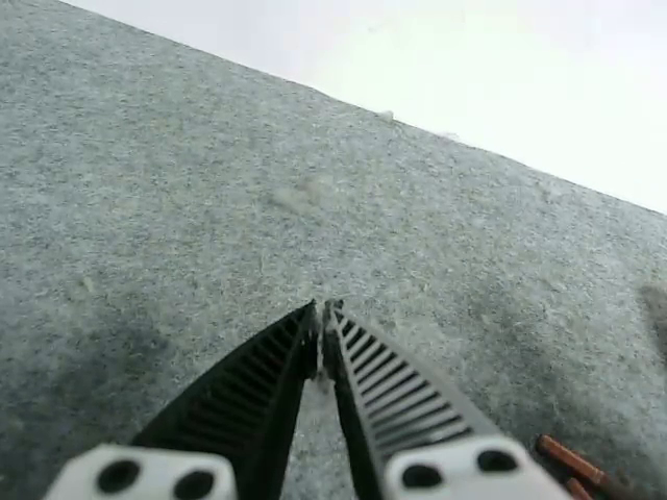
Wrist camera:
[request] Does the spot at <454, 25> lie farther from the camera than the spot at <458, 327>? (Y/N)
[reply] Y
[request] Is the spot at <562, 413> located more distant from the camera compared to the spot at <429, 77>? (Y/N)
[reply] N
[request] Which would the camera see as farther away: the spot at <275, 98> or the spot at <442, 227>? Answer in a sentence.
[reply] When the spot at <275, 98> and the spot at <442, 227> are compared by camera distance, the farther is the spot at <275, 98>.
[request] What is the distance between the camera and the spot at <96, 76>? Round it. Answer in a sentence.
[reply] Seen from the camera, the spot at <96, 76> lies at a depth of 38cm.
[request] Measure the straight-line distance from the spot at <96, 76> to the spot at <458, 327>. Round it. Answer in a sentence.
[reply] The vector from the spot at <96, 76> to the spot at <458, 327> has a length of 34cm.
[request] What's the 3D distance the spot at <442, 227> to the spot at <275, 98>? Round it. Answer in a sentence.
[reply] As the crow flies, the spot at <442, 227> to the spot at <275, 98> is 19cm.
[request] Say how far the spot at <429, 77> is from the spot at <454, 25>. Round it. Answer in a sentence.
[reply] The straight-line distance between the spot at <429, 77> and the spot at <454, 25> is 5cm.
